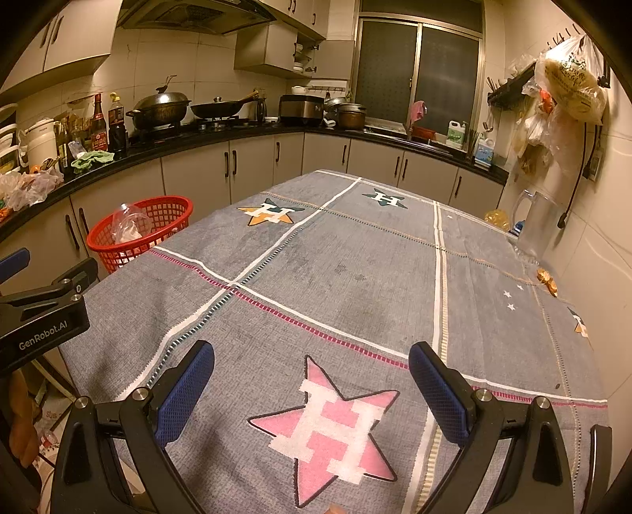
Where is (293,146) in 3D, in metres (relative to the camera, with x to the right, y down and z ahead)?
(-0.128, -0.875, 1.520)

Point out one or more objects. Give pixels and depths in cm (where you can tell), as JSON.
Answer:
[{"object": "grey tablecloth", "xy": [356, 269], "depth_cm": 28.2}, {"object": "yellow bag", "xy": [497, 220], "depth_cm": 78.2}, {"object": "clear jug", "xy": [533, 225]}]

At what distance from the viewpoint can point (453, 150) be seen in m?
1.55

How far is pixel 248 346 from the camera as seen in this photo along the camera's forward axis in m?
0.18

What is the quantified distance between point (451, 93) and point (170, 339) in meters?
2.37

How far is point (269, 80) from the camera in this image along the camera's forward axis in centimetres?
163.6

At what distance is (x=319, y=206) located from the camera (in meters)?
0.42

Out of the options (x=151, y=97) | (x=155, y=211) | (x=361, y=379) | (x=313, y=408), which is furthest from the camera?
(x=151, y=97)

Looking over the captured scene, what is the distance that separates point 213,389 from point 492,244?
544 millimetres

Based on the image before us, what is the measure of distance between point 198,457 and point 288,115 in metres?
1.92

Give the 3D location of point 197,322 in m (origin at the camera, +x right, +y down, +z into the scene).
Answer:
(-0.099, 0.043, 0.192)

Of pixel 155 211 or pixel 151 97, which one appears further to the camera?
pixel 151 97

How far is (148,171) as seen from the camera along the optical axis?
2.296 ft

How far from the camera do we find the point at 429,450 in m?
0.12

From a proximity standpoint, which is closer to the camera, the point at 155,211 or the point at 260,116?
the point at 155,211

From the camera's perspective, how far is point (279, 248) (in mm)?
298

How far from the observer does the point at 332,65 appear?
1.58 m

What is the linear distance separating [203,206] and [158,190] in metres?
0.29
